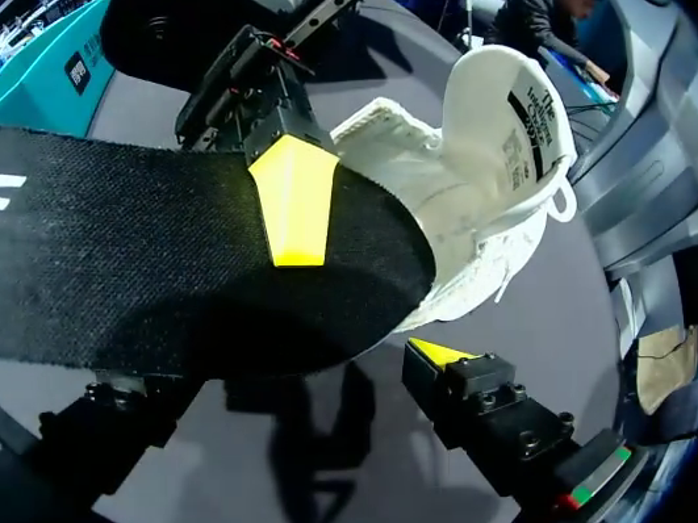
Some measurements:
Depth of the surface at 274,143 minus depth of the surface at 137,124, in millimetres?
Roughly -147 millimeters

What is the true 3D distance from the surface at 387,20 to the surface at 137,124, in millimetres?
Roughly 473 millimeters

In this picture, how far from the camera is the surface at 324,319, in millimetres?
Roughly 87 millimeters

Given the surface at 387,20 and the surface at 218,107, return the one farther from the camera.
The surface at 387,20

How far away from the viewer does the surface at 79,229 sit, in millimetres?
Roughly 38 millimeters

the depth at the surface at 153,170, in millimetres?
Roughly 55 millimeters

